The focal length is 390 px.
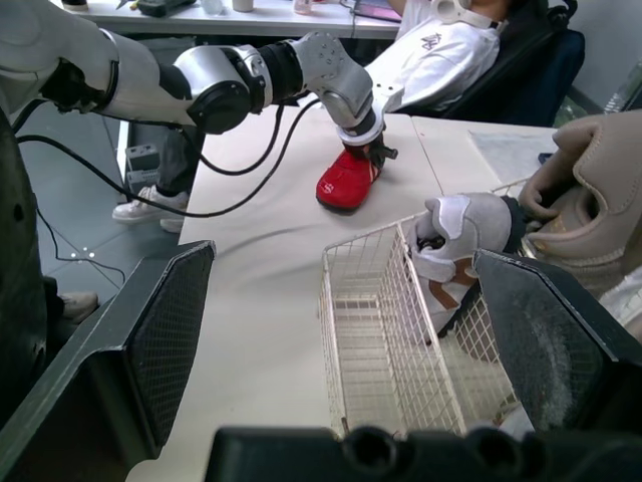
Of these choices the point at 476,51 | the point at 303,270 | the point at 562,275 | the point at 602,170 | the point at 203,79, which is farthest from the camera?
the point at 476,51

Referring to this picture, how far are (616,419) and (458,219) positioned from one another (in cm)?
22.9

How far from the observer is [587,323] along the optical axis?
6.5 cm

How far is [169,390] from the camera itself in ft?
0.237

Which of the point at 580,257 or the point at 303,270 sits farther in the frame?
the point at 303,270

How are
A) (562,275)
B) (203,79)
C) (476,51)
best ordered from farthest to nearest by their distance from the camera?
(476,51) > (203,79) > (562,275)

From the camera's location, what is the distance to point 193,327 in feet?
0.277

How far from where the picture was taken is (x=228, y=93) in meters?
0.345

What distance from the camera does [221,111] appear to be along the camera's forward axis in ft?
1.160

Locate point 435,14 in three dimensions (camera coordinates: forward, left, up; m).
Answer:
(0.958, -0.290, 0.555)

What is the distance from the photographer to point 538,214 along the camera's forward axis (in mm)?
274

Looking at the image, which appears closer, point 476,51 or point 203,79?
point 203,79

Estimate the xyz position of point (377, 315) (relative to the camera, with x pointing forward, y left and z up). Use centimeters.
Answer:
(43.9, -6.6, -8.5)

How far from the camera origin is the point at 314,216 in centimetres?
53.9

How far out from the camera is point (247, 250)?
0.484 m

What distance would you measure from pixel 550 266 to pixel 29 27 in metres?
0.301

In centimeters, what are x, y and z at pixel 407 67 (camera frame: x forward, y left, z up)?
(92.1, -21.1, 40.6)

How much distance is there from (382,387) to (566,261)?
0.680 ft

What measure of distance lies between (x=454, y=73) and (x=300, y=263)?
2.099 ft

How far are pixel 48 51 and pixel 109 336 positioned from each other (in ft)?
0.887

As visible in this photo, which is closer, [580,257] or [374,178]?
[580,257]

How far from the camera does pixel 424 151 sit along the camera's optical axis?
0.690 meters

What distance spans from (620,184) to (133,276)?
0.239 m
